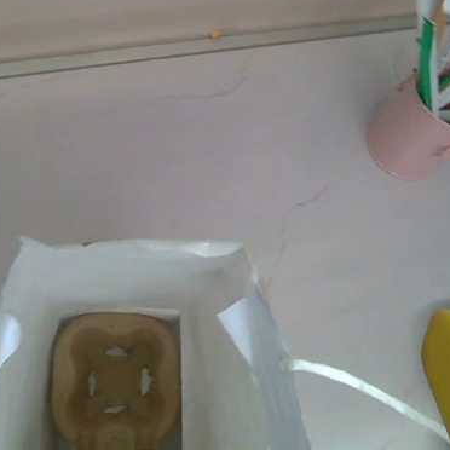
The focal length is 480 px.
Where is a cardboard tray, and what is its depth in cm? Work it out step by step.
Pixel: (116, 371)
Edge pixels: (50, 381), (180, 381)
Size in the image = 180 - 50 = 130 px
Real size ~ 10.9 cm
Distance from the camera = focal length * real size / size in the image = 480 * 10.9 / 130 = 40.2 cm
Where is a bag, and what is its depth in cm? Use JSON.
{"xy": [128, 255], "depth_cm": 24.7}
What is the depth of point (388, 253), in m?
0.526
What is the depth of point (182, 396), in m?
0.392
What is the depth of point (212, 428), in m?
0.330
